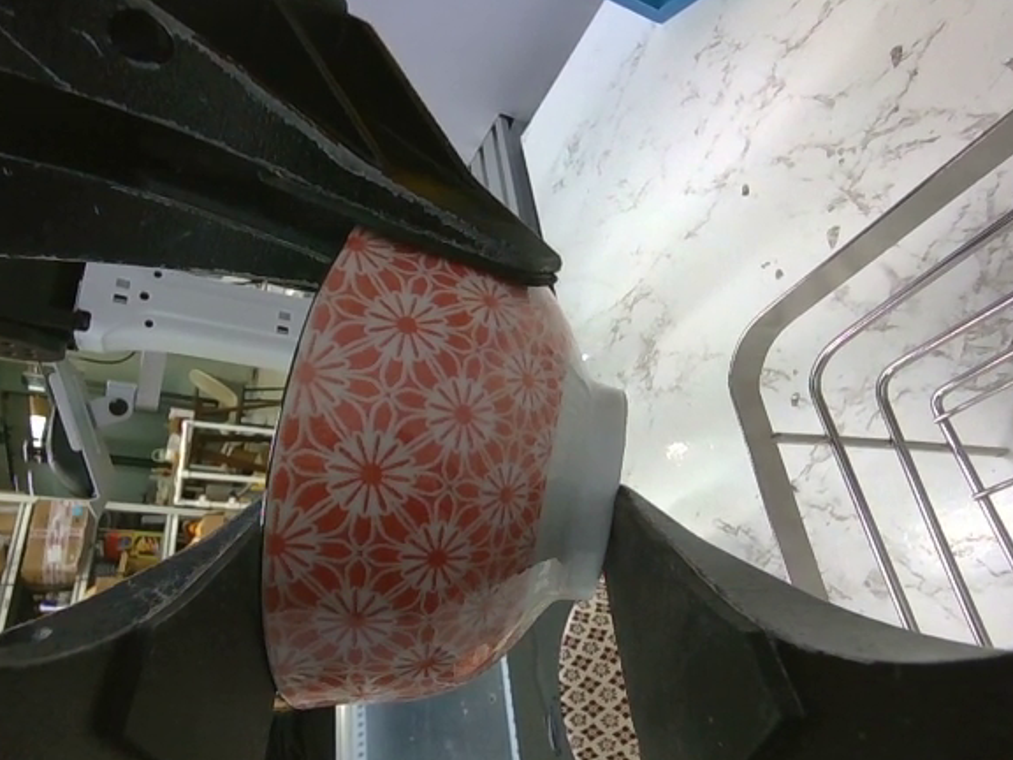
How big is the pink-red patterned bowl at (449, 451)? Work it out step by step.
Physical size: about 8.1 cm
Edges: (399, 699), (483, 275)
Size in the image = sqrt((483 - 399)^2 + (699 - 275)^2) = 432 px
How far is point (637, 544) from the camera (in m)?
0.12
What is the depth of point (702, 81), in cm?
44.4
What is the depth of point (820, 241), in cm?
34.3
